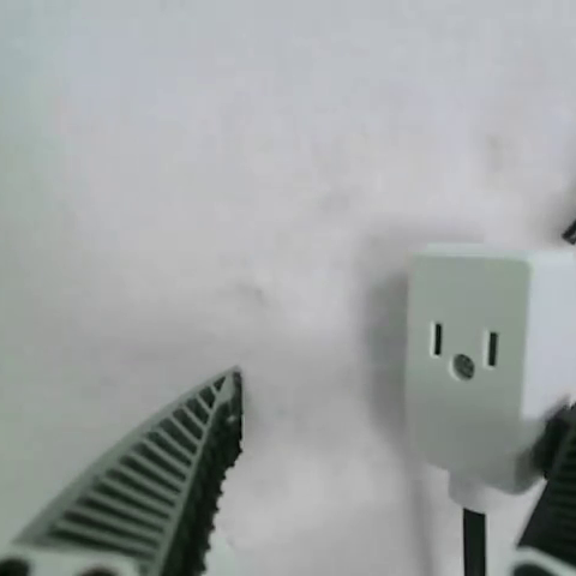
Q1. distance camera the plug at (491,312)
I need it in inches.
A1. approx. 4.2 in

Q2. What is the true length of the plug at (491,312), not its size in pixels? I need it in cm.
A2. approx. 5.4 cm

